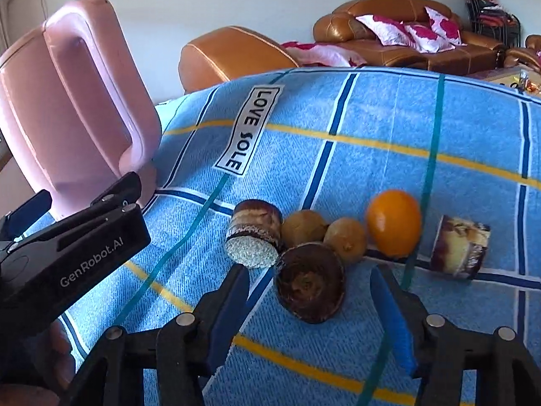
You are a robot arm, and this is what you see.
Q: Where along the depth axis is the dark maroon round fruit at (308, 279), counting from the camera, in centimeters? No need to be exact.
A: 12 cm
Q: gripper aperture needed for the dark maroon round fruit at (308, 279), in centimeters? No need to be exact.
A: 3 cm
